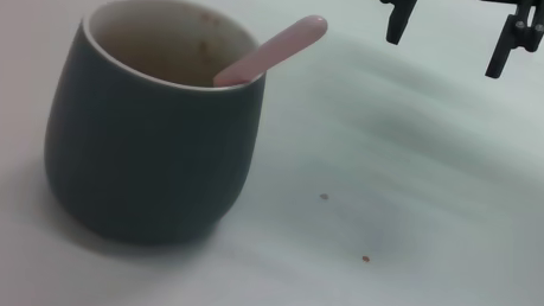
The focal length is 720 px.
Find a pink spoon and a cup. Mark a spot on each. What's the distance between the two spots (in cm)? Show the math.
Pink spoon: at (308, 29), depth ≈ 27.0 cm
Cup: at (148, 146), depth ≈ 28.1 cm
Offset in the image plane ≈ 7.7 cm
Depth offset = 28.1 - 27.0 = 1.1 cm
Total distance = sqrt(offset in the image plane^2 + depth offset^2) = sqrt(7.7^2 + 1.1^2) = 7.8 cm
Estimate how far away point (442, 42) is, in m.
0.629
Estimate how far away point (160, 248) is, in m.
0.322
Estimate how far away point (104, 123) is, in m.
0.278
